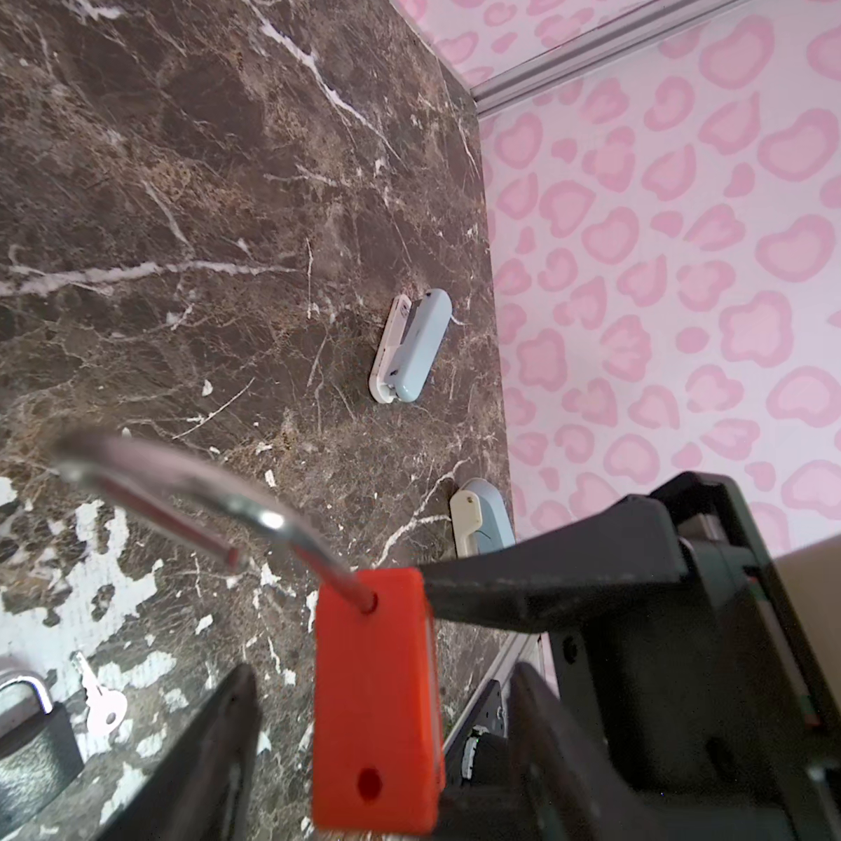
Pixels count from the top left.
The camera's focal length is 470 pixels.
> During a right-to-left gripper sweep in the camera's view, is the silver key @ (105, 702) reached before or after the gripper's present spot?
after
> Which way should the gripper move sideways to back away from the silver key @ (105, 702), left or right, from the camera's view?
right
